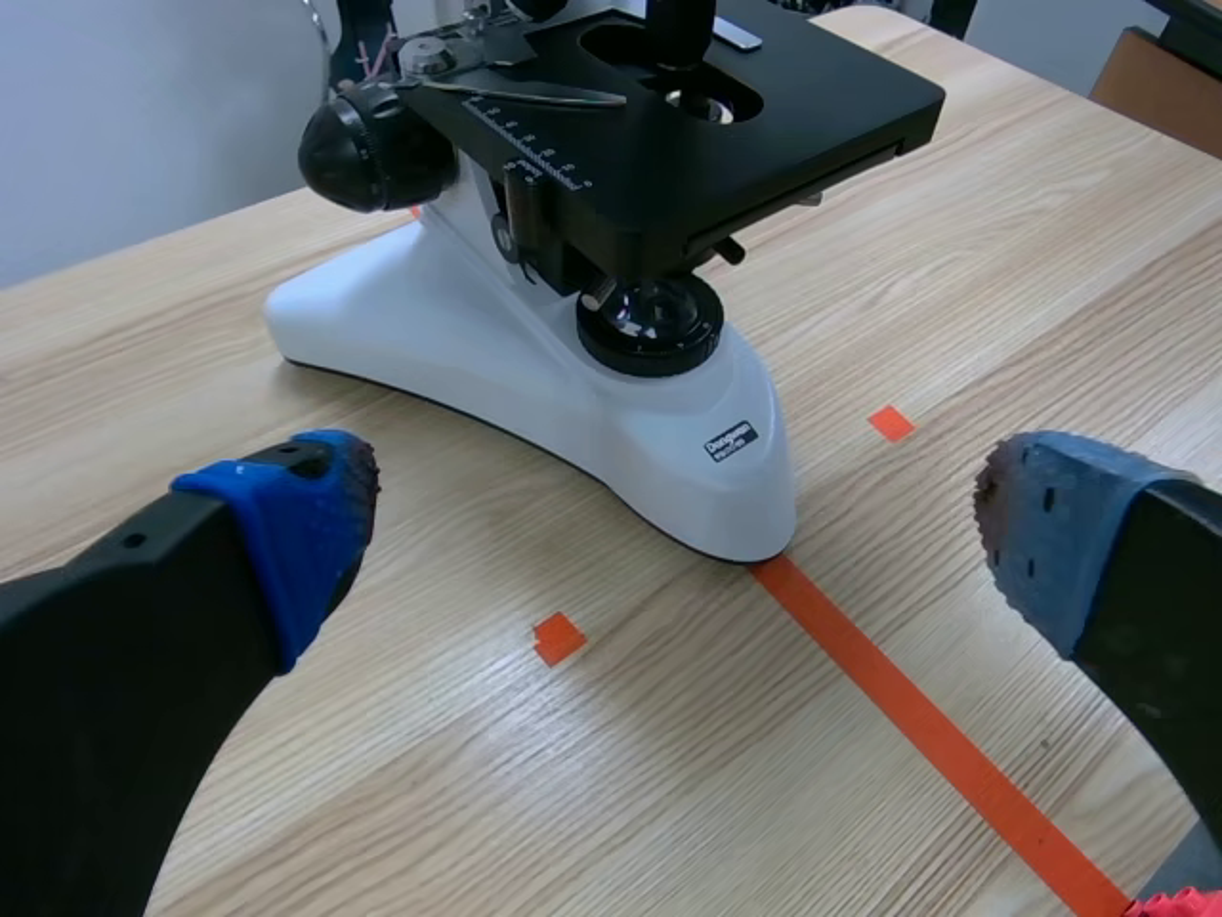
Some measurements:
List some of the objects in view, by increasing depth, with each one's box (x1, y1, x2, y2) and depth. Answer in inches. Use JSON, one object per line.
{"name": "white and black microscope", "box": [265, 0, 943, 564], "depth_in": 8.4}
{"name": "orange tape strip", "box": [752, 556, 1130, 917], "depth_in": 10.8}
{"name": "orange tape strip", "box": [535, 613, 586, 667], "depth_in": 12.8}
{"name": "orange tape square", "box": [869, 405, 915, 443], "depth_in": 15.9}
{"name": "brown cardboard box", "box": [1090, 29, 1222, 159], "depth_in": 35.1}

